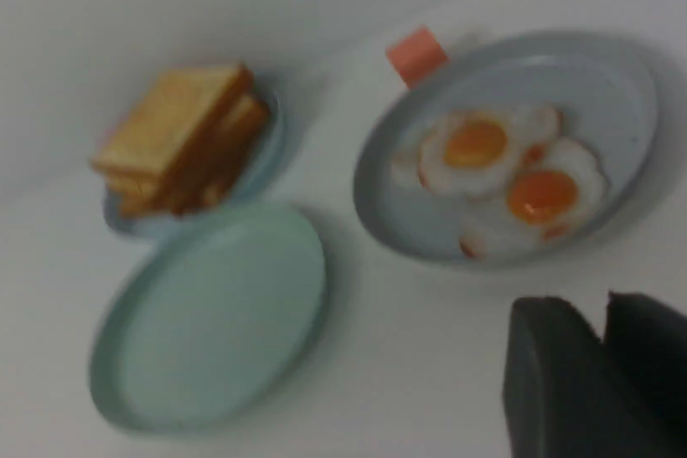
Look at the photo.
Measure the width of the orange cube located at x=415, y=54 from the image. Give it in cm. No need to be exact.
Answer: I'd estimate 3 centimeters.
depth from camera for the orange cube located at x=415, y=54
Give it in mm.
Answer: Looks like 534 millimeters.
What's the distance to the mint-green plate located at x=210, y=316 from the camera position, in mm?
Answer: Approximately 523 millimeters.
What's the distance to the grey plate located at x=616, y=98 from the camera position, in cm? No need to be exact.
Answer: I'd estimate 45 centimeters.
